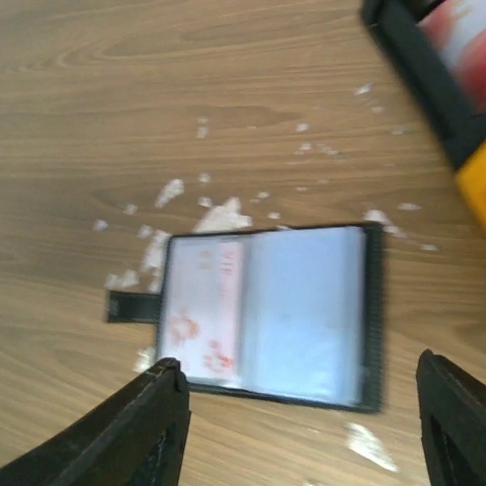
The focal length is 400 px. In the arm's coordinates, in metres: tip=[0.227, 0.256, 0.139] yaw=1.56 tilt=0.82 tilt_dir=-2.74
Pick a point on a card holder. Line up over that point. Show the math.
Card holder: at (280, 324)
Going straight down, the gripper lands at: (399, 366)
Error right in the image ≈ -0.064 m
Error up in the image ≈ 0.024 m
Image right, in the arm's axes = (cos(yaw), sin(yaw)) = (cos(1.56), sin(1.56)) = (0.011, 1.000)
Image up, in the arm's axes = (-sin(yaw), cos(yaw)) = (-1.000, 0.011)
Move = error right * image right + error up * image up = -0.064 * (0.011, 1.000) + 0.024 * (-1.000, 0.011) = (-0.025, -0.064) m
Target = tip + move = (0.227, 0.256) + (-0.025, -0.064) = (0.202, 0.192) m
Length of the move = sqrt((-0.025)^2 + (-0.064)^2) = 0.069 m
Already lined up (within 0.02 m)? 0.069 >= 0.02, so no
